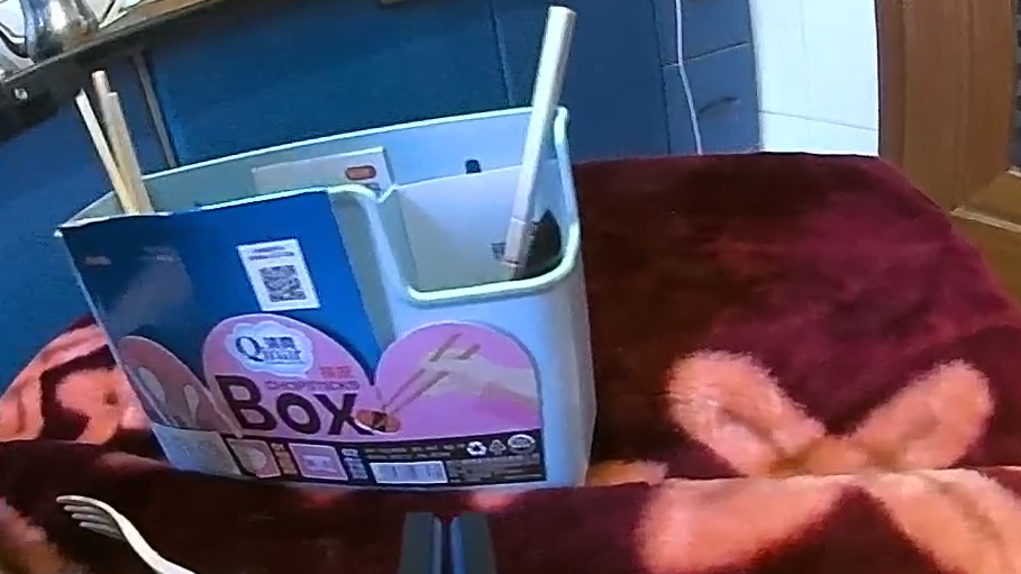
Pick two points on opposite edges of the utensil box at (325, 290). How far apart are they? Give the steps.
True size ≈ 12.9 cm
Edge pixels: (308, 141), (349, 483)
Apparent size = √((349 − 308)² + (483 − 141)²) = 344 px
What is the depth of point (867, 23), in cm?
105.5
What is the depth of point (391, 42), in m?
0.766
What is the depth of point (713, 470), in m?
0.241
